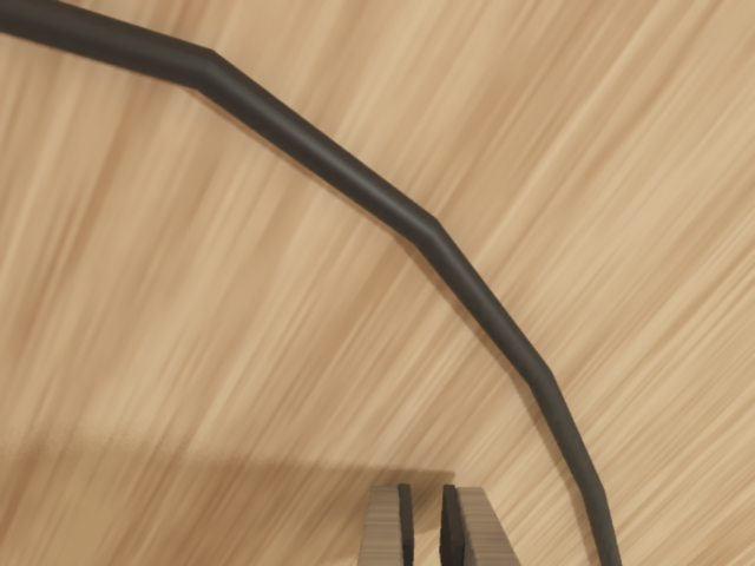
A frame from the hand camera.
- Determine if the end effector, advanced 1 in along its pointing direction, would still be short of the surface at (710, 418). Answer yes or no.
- No
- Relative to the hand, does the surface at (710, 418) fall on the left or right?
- Right, judging by the image.
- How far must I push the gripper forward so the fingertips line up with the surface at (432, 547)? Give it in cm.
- 0.7 cm more.
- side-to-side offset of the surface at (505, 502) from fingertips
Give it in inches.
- It comes to 0.7 in right.
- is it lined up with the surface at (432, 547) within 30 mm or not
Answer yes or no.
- Yes
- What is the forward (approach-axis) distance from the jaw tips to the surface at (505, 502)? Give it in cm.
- Close to 0.8 cm.
